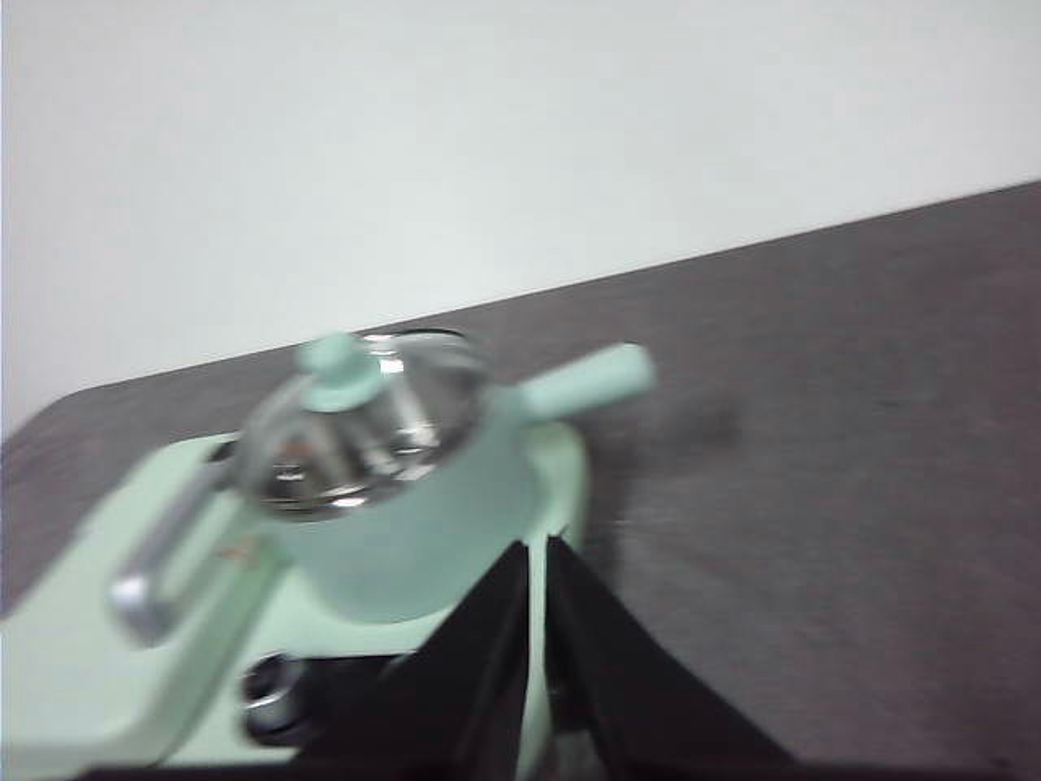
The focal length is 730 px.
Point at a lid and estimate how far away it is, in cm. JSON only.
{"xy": [378, 407], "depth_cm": 38.8}
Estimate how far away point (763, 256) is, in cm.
71.8
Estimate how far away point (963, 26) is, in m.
0.609
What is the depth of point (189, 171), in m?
0.794
